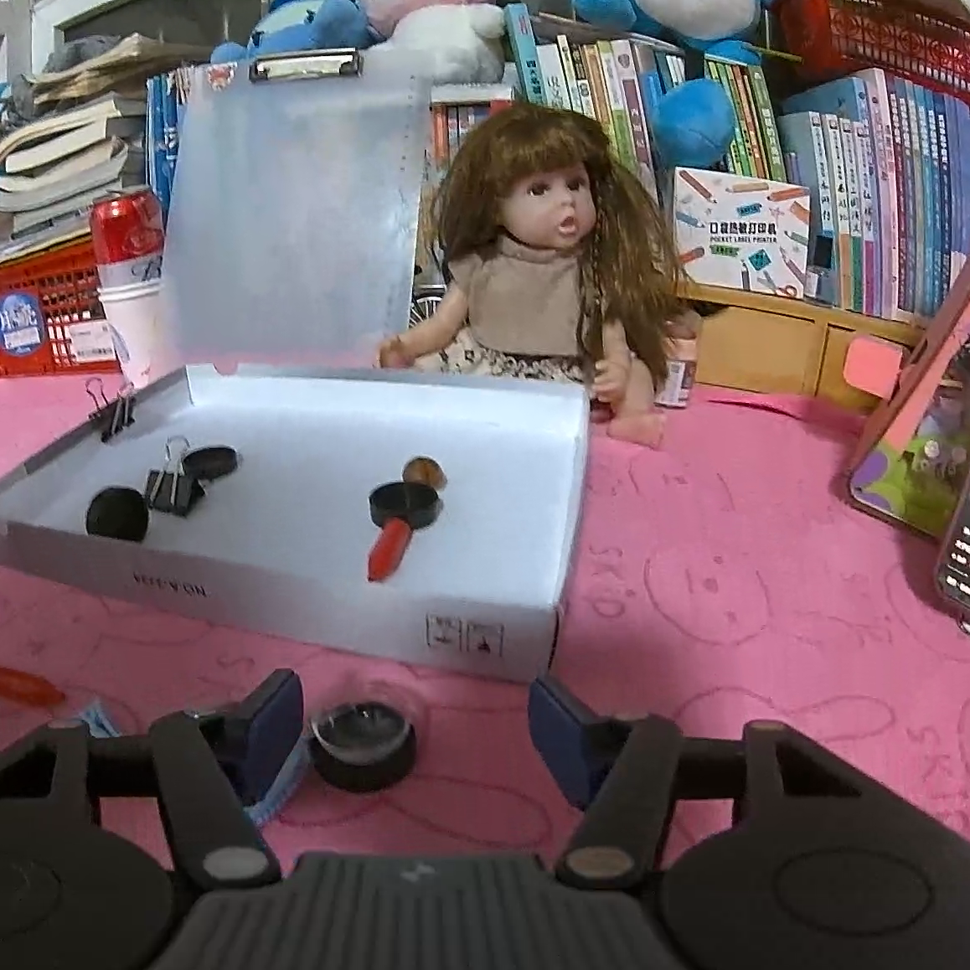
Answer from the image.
From the image, the width of the round black lid is estimated at 3.3 cm.
The depth of the round black lid is 18.4 cm.
